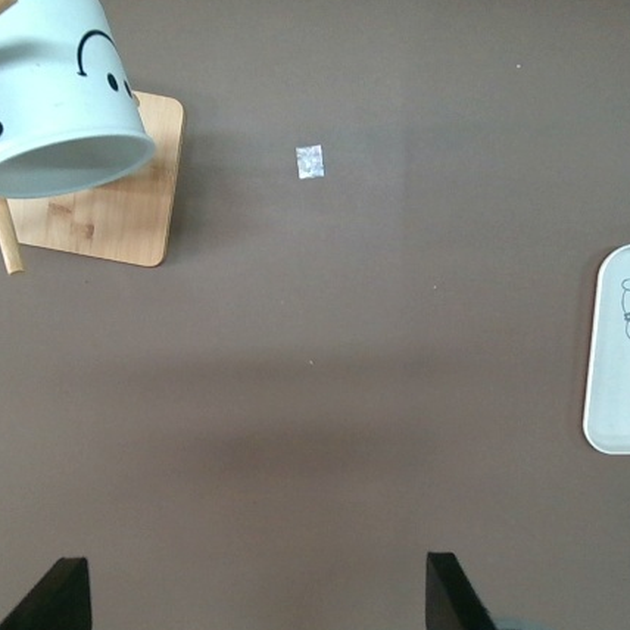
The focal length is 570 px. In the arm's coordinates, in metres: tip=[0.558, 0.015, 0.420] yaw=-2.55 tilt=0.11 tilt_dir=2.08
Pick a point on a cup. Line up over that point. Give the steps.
Cup: pixel (43, 96)
Where the gripper would land: (291, 329)
Offset right in the picture ≈ -0.110 m
Offset up in the picture ≈ 0.162 m
Picture right, in the arm's axes = (cos(yaw), sin(yaw)) = (cos(-2.55), sin(-2.55)) = (-0.830, -0.558)
Picture up, in the arm's axes = (-sin(yaw), cos(yaw)) = (0.558, -0.830)
Move = offset right × picture right + offset up × picture up = -0.110 × (-0.830, -0.558) + 0.162 × (0.558, -0.830) = (0.182, -0.073) m
Target = tip + move = (0.558, 0.015) + (0.182, -0.073) = (0.740, -0.058) m
Distance to move = √(0.182² + (-0.073)²) = 0.196 m
Lined up before moving (within 0.02 m)? 0.196 ≥ 0.02, so no
